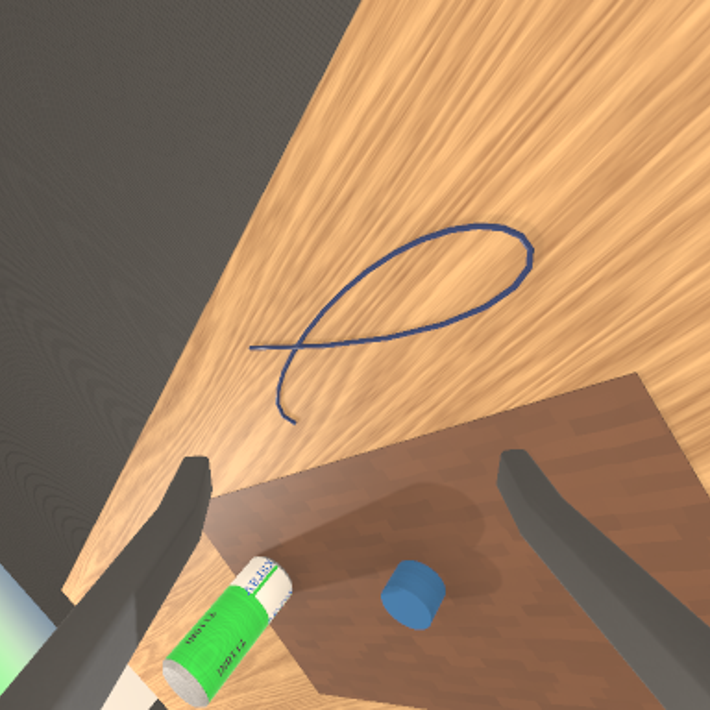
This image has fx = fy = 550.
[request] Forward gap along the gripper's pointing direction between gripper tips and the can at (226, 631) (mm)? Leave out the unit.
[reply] 222
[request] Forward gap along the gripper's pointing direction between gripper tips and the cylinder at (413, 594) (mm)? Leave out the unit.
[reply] 177
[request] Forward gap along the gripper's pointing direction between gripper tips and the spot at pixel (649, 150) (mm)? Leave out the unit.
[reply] 130
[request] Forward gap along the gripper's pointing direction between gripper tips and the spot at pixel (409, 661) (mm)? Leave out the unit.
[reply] 218
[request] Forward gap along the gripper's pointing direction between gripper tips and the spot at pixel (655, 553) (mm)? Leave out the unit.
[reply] 119
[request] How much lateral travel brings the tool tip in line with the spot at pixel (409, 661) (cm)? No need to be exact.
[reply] 8 to the right
